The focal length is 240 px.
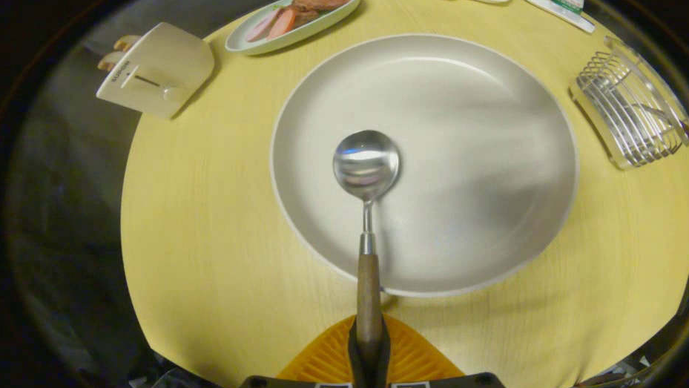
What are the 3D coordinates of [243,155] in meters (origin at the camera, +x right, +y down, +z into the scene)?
(-0.099, -0.045, 0.223)

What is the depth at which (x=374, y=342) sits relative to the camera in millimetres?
95

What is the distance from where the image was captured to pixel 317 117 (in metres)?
0.193

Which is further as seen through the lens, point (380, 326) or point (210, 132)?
point (210, 132)

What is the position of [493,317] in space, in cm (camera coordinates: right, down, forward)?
(10.0, 9.4, 12.1)

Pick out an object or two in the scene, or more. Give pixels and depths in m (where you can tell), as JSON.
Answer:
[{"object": "wire cutlery holder", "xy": [626, 113]}, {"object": "cream toaster", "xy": [155, 72]}, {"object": "large round pale plate", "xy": [485, 131], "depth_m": 0.151}, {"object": "spoon", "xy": [366, 191], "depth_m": 0.158}, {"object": "tray", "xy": [577, 20]}]

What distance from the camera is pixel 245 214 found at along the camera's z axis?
20.5 centimetres

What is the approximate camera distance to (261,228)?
19.6 centimetres

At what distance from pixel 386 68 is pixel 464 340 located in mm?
258

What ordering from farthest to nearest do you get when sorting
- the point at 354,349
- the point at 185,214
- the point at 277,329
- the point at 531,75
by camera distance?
the point at 185,214 > the point at 277,329 > the point at 531,75 > the point at 354,349

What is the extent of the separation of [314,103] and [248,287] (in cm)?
18.9

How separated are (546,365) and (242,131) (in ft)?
1.229

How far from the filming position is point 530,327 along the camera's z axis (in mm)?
107

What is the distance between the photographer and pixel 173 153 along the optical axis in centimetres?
27.9

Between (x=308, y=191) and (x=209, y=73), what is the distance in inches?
12.11

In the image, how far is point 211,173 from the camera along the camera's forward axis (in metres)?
0.234

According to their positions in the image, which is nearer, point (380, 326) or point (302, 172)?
point (380, 326)

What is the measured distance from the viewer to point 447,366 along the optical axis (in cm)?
6.8
